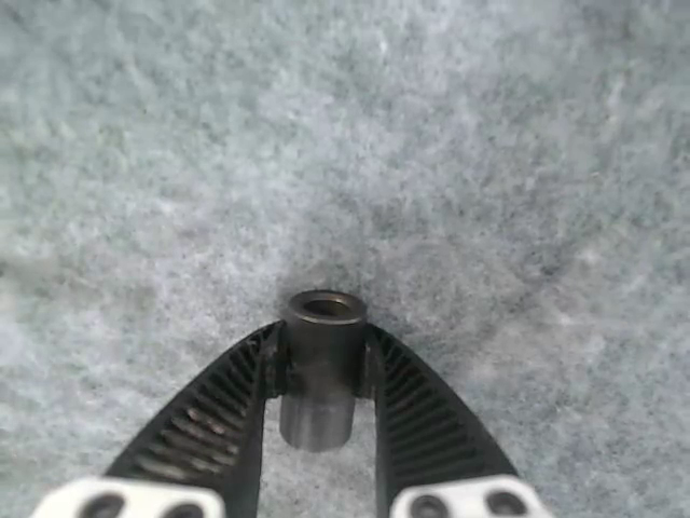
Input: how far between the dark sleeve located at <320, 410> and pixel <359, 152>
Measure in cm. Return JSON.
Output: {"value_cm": 6.0}
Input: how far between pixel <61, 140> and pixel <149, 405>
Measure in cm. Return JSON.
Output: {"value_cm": 6.8}
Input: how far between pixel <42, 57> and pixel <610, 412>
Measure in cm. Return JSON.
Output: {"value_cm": 15.9}
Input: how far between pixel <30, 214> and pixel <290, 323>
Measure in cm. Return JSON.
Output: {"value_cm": 6.4}
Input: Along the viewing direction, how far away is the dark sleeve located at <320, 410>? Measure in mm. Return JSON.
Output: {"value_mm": 113}
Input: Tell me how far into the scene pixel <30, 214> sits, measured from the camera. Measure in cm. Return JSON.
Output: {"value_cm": 11.1}
